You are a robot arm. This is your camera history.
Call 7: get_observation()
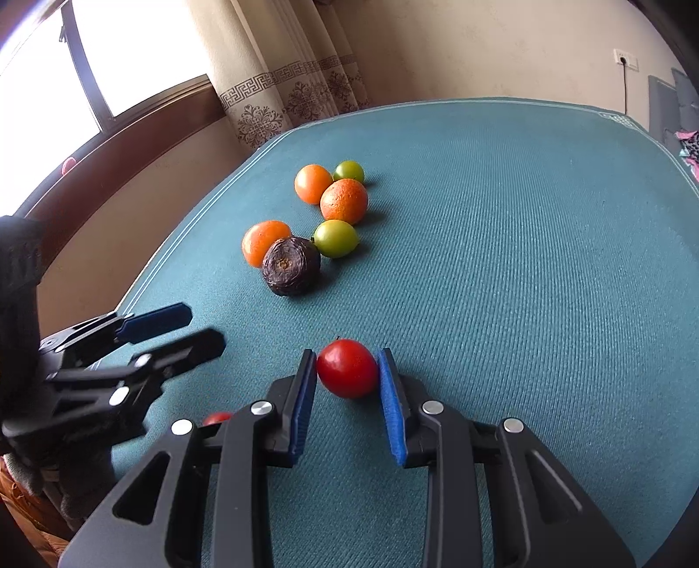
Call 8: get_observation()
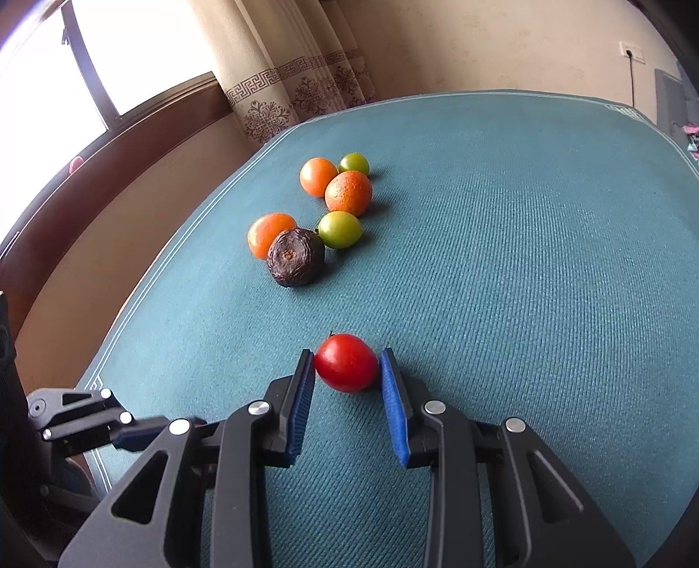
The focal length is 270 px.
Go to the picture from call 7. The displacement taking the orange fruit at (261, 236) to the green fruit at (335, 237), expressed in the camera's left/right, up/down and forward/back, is 5.8 centimetres right, 0.6 centimetres down and 1.4 centimetres back.
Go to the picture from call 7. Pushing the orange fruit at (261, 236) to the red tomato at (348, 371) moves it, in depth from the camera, closer
